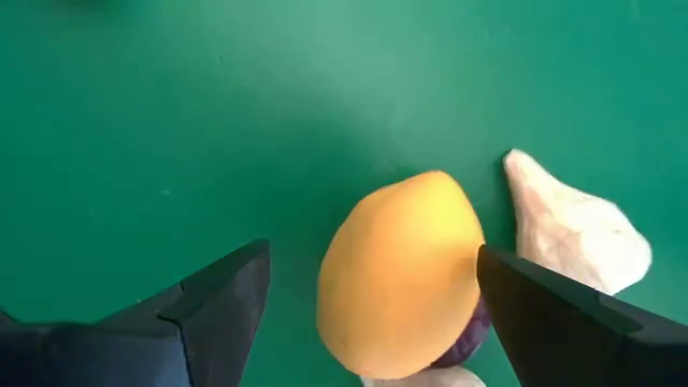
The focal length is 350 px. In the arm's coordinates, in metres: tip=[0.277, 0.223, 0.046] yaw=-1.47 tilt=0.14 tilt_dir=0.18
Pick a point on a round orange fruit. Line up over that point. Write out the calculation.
Round orange fruit: at (400, 274)
Going straight down, the gripper lands at: (380, 253)
Offset right in the image ≈ 0.006 m
Offset up in the image ≈ -0.005 m
Image right, in the arm's axes = (cos(yaw), sin(yaw)) = (cos(-1.47), sin(-1.47)) = (0.101, -0.995)
Image up, in the arm's axes = (-sin(yaw), cos(yaw)) = (0.995, 0.101)
Move = offset right · image right + offset up · image up = 0.006 · (0.101, -0.995) + (-0.005) · (0.995, 0.101) = (-0.004, -0.006) m
Target = tip + move = (0.277, 0.223) + (-0.004, -0.006) = (0.273, 0.217) m
Distance to move = √((-0.004)² + (-0.006)²) = 0.007 m
Already lined up (within 0.02 m)? 0.007 < 0.02, so yes
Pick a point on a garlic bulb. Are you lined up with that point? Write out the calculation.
Garlic bulb: at (575, 231)
Going straight down, the gripper lands at: (380, 253)
Offset right in the image ≈ 0.074 m
Offset up in the image ≈ 0.002 m
Image right, in the arm's axes = (cos(yaw), sin(yaw)) = (cos(-1.47), sin(-1.47)) = (0.101, -0.995)
Image up, in the arm's axes = (-sin(yaw), cos(yaw)) = (0.995, 0.101)
Move = offset right · image right + offset up · image up = 0.074 · (0.101, -0.995) + 0.002 · (0.995, 0.101) = (0.009, -0.073) m
Target = tip + move = (0.277, 0.223) + (0.009, -0.073) = (0.286, 0.150) m
Distance to move = √(0.009² + (-0.073)²) = 0.074 m
Lined up (within 0.02 m)? 0.074 ≥ 0.02, so no
